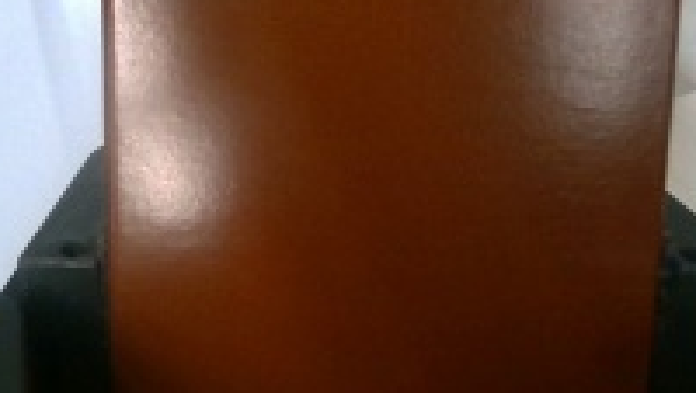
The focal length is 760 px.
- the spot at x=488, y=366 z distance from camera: 0.076 metres
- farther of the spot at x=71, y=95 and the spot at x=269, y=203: The spot at x=71, y=95
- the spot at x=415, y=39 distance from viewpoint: 0.070 metres
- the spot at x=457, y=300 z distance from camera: 0.075 metres
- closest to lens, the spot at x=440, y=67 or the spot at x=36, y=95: The spot at x=440, y=67
